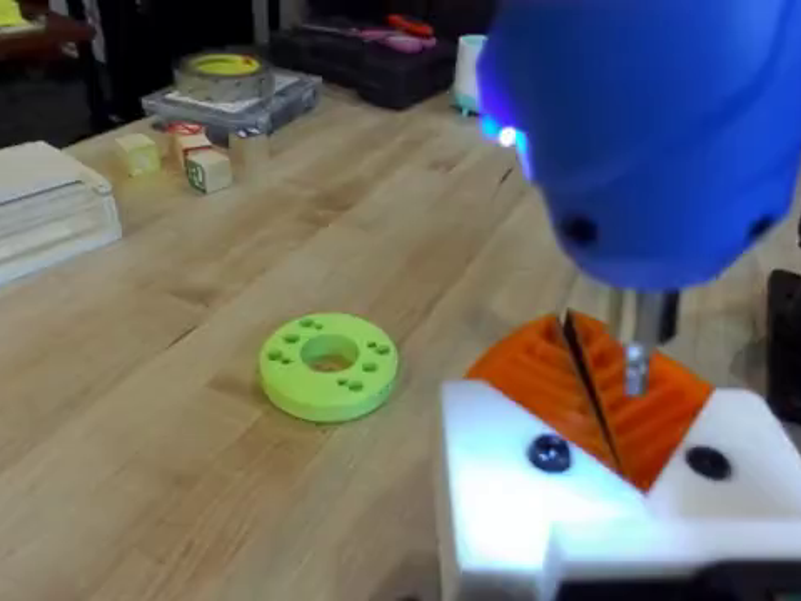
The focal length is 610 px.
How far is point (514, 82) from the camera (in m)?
0.087
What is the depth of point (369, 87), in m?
0.813
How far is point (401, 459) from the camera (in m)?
0.354
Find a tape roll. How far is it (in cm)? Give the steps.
Location: (216, 75)
Edge pixels: (176, 77), (272, 77)
Size in the image = 272 - 176 = 96 px
Real size: about 10.7 cm
Distance from the camera = focal length * real size / size in the image = 610 * 10.7 / 96 = 68.0 cm
